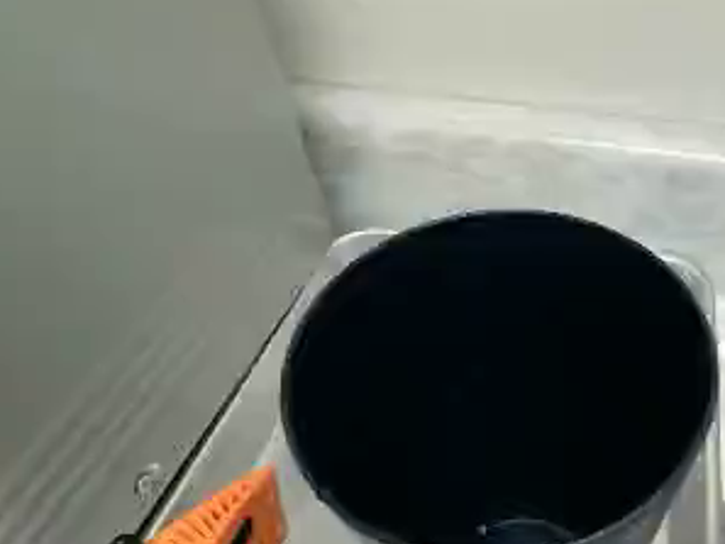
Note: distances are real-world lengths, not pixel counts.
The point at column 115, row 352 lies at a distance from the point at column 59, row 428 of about 3.3 centimeters.
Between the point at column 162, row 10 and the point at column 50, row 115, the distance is 6.3 centimeters.
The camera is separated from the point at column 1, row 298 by 20.7 centimeters.
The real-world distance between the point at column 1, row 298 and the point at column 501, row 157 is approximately 23.6 centimeters.
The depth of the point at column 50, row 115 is 21.7 centimeters.
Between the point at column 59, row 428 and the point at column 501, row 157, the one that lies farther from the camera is the point at column 501, row 157.
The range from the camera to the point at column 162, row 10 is 25.1 centimeters.
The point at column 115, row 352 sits 24.8 centimeters from the camera.
